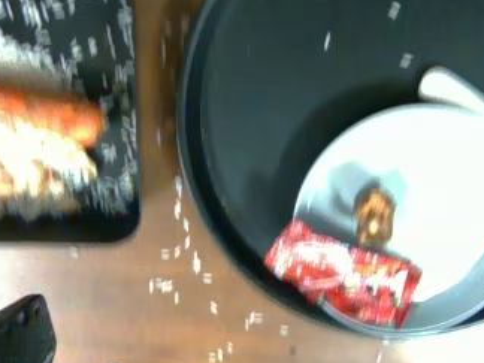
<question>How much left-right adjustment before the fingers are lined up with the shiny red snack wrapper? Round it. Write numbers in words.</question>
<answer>six centimetres to the right</answer>
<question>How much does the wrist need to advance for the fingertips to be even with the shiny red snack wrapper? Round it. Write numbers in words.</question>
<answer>twenty-two centimetres</answer>
